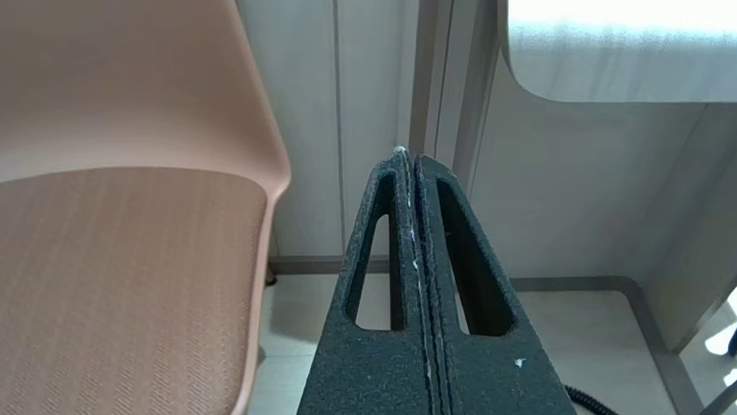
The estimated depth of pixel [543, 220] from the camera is 83.6 cm.
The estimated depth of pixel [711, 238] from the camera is 78.0 cm.
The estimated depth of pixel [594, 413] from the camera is 87.1 cm.
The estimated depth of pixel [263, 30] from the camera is 66.5 cm.
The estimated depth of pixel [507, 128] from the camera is 68.8 cm.
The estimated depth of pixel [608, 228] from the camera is 85.7 cm.
